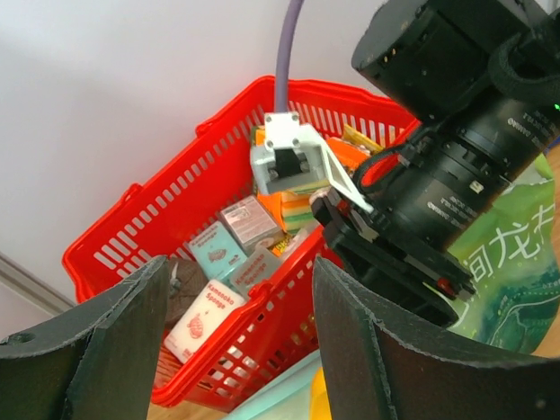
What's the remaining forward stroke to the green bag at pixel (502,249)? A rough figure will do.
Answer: About 5 inches
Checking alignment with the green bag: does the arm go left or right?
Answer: Right
